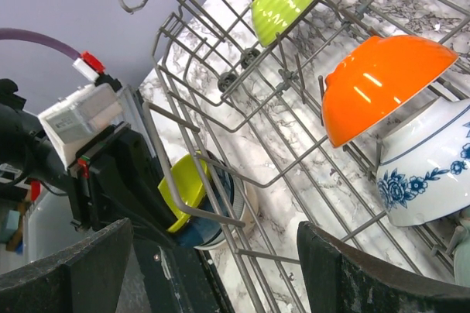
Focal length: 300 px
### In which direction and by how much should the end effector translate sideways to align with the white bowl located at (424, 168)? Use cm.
Right: 13.5 cm

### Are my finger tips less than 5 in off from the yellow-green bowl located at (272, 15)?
No

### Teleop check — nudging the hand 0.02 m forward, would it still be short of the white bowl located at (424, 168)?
Yes

